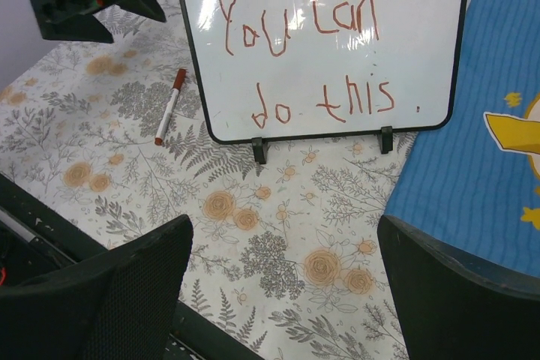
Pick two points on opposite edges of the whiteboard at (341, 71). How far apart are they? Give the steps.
Physical span ≈ 29.7 cm
Edges: (196, 71), (456, 71)
Span in pixels = 456 − 196 = 260 px
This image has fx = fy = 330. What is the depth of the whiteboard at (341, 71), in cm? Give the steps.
Depth = focal length × physical span / span in pixels = 330 × 29.7 / 260 = 37.7 cm
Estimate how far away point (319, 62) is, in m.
0.366
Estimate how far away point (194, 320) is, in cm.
34.2
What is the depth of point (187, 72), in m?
0.521
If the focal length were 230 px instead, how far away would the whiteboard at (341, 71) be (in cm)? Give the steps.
Depth = focal length × physical span / span in pixels = 230 × 29.7 / 260 = 26.3 cm
